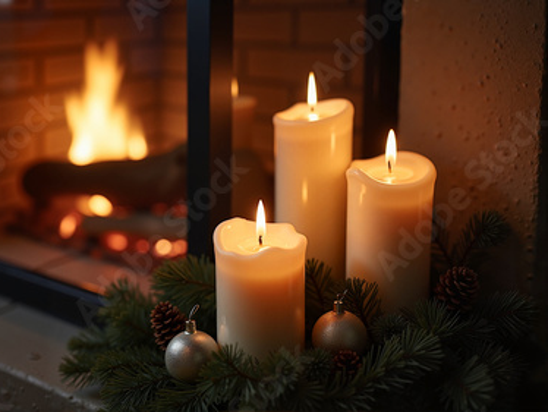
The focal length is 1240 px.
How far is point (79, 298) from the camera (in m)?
1.337
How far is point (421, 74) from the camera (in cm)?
117.0
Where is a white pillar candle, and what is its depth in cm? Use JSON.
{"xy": [315, 173], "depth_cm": 112.2}
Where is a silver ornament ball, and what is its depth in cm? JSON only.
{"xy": [189, 352], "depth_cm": 104.0}
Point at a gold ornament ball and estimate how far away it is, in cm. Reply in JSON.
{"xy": [340, 332], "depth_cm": 104.0}
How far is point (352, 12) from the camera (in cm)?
152.8
